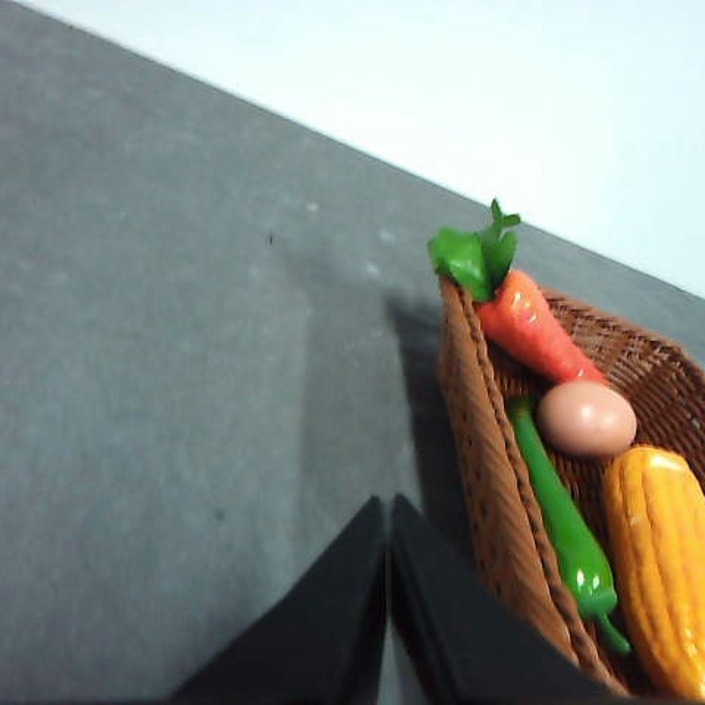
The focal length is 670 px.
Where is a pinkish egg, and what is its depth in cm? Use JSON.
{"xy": [586, 419], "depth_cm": 36.7}
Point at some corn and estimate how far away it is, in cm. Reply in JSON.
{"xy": [667, 567], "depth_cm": 27.6}
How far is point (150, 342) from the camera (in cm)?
32.8
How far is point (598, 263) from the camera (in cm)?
79.1
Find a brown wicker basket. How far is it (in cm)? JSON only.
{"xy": [495, 486], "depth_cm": 25.6}
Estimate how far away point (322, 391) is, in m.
0.36
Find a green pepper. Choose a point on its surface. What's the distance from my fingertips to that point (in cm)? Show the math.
Where the fingertips would meet: pixel (393, 513), depth: about 12.3 cm
Green pepper: pixel (564, 517), depth: about 28.7 cm
Forward = object depth - fingertip depth = 28.7 - 12.3 = 16.4 cm
Right of the fingertips: about 7.5 cm
Down from the fingertips: about 4.1 cm
Distance = sqrt(forward^2 + right^2 + down^2) = sqrt(16.4^2 + 7.5^2 + 4.1^2) = 18.5 cm
